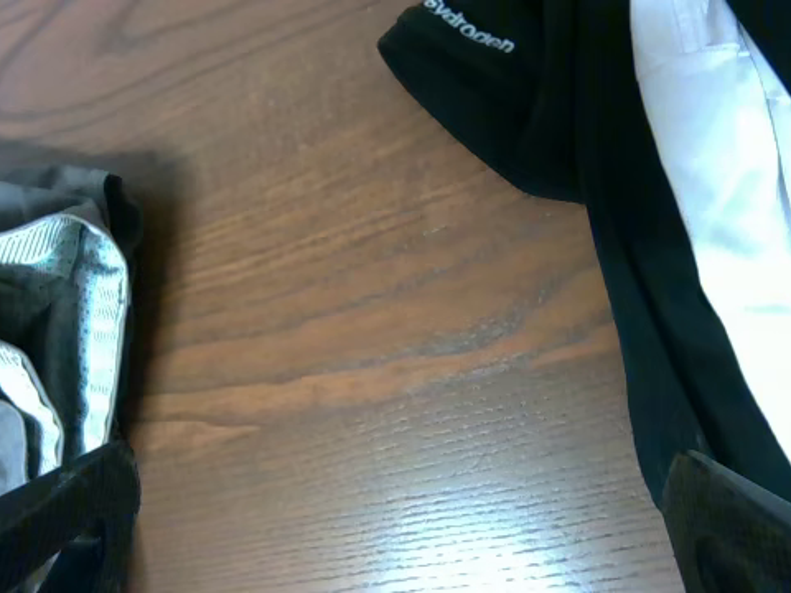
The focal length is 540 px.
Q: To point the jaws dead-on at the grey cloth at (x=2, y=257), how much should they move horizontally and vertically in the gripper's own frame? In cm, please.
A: 21.1 centimetres left, then 2.7 centimetres down.
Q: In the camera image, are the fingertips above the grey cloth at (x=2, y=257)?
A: Nope.
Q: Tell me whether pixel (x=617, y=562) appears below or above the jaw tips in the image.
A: Below.
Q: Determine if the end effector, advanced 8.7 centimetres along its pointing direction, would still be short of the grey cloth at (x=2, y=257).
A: Yep.
